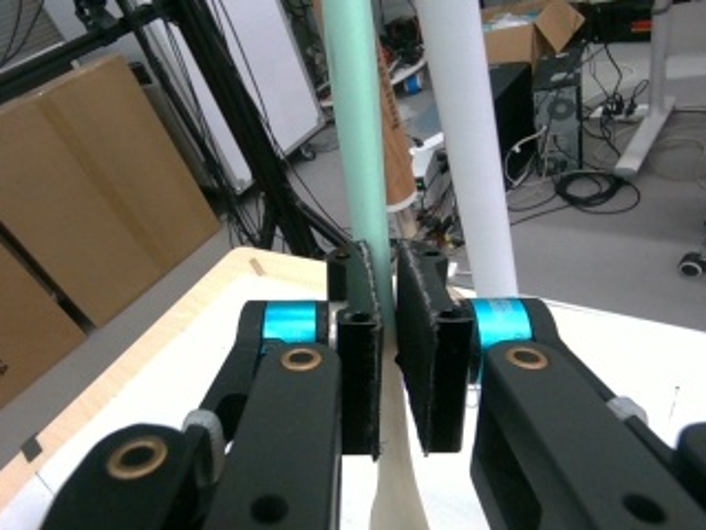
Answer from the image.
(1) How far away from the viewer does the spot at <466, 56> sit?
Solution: The estimated depth of the spot at <466, 56> from the camera is 0.5 ft.
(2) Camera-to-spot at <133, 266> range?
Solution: In camera coordinates, the spot at <133, 266> has a depth of 6.7 ft.
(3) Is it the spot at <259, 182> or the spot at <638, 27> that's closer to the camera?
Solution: Of the spot at <638, 27> and the spot at <259, 182>, the one nearer the lens is the spot at <259, 182>.
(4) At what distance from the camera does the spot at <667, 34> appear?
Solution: Looking through the camera, the spot at <667, 34> is about 5.2 ft away.
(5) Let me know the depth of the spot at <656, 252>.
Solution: The spot at <656, 252> lies at roughly 4.4 ft from the camera.
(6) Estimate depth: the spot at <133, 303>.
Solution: Seen from the camera, the spot at <133, 303> lies at a depth of 6.8 ft.
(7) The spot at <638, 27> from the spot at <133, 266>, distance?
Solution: distance from the spot at <638, 27> to the spot at <133, 266> is roughly 8.5 ft
